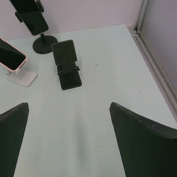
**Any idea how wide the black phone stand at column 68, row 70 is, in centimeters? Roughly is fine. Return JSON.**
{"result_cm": 6}

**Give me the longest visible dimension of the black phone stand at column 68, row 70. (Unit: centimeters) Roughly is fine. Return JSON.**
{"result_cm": 15}

